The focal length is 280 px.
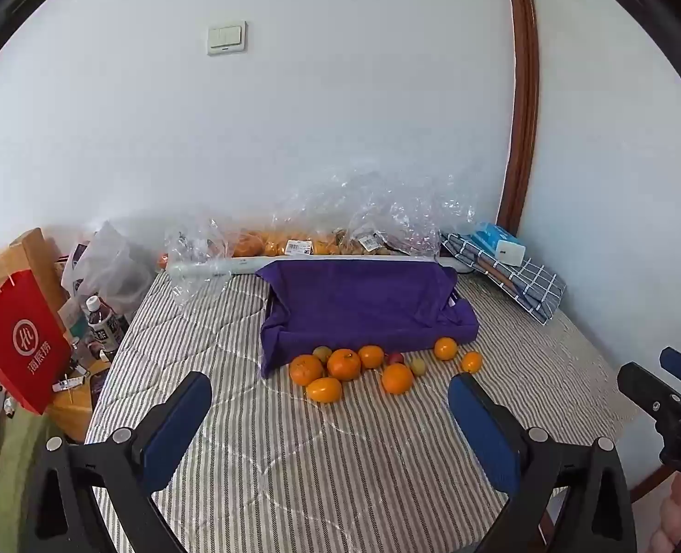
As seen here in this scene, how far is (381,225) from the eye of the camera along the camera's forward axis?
0.629 meters

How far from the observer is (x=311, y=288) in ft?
1.680

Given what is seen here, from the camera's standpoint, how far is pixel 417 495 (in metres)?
0.218

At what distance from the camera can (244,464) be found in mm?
237

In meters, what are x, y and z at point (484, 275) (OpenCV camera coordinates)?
(0.345, -0.007, 0.620)

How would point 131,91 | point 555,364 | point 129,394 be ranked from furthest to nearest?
point 131,91 → point 555,364 → point 129,394

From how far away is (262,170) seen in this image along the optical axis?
606mm

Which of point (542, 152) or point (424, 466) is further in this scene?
point (542, 152)

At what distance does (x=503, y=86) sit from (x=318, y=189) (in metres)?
0.637

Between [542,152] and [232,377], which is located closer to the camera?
[232,377]

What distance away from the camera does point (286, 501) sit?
0.208 metres

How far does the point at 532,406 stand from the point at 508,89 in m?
0.817

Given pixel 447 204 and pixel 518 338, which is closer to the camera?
pixel 518 338

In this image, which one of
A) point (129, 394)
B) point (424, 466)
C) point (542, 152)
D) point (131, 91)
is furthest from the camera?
point (542, 152)

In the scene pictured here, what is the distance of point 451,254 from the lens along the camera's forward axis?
63.7cm

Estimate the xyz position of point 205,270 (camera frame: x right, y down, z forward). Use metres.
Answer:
(-0.252, -0.014, 0.489)

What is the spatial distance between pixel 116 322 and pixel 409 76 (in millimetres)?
855

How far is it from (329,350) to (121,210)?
64.5 centimetres

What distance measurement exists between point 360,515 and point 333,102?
2.368ft

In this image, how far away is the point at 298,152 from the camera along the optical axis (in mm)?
603

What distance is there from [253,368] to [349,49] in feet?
2.220

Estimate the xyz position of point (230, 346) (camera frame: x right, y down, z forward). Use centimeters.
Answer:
(-16.1, 10.2, 38.7)

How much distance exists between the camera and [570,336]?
0.438 meters
